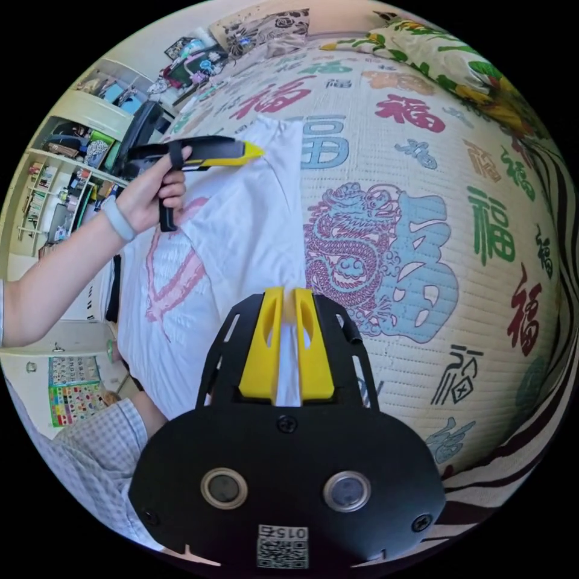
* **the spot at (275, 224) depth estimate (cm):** 17.0
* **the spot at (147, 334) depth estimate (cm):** 27.1
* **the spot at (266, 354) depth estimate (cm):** 7.3
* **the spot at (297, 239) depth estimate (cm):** 16.2
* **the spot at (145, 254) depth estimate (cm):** 29.0
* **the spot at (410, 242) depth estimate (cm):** 12.8
